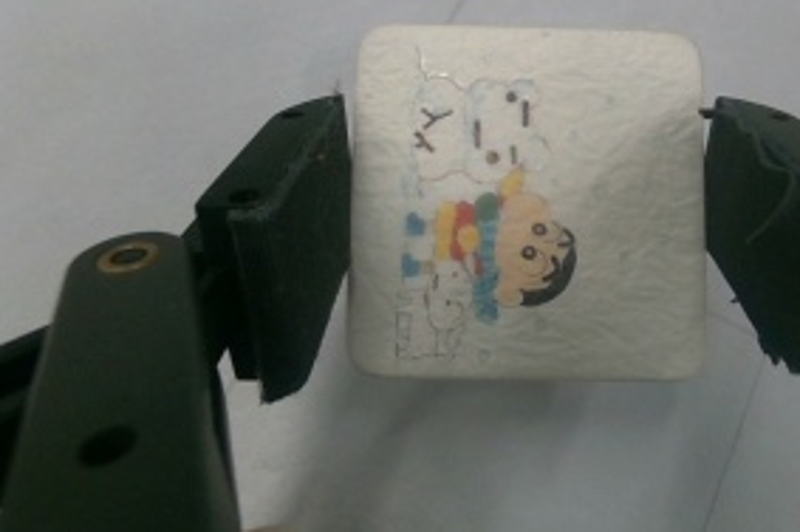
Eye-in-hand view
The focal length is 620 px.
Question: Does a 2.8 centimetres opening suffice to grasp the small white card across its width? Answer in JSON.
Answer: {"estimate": false}

